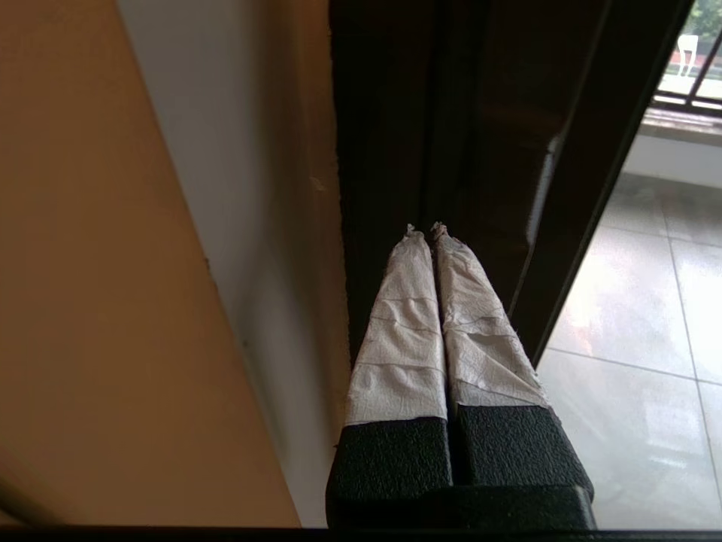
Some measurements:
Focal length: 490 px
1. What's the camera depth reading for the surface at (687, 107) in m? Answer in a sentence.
It's roughly 1.74 m from the lens.
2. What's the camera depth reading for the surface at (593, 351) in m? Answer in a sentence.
It's roughly 1.37 m from the lens.
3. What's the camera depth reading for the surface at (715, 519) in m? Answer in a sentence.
It's roughly 1.04 m from the lens.
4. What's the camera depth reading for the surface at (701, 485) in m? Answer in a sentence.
It's roughly 1.10 m from the lens.
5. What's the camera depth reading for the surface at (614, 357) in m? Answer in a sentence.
It's roughly 1.35 m from the lens.
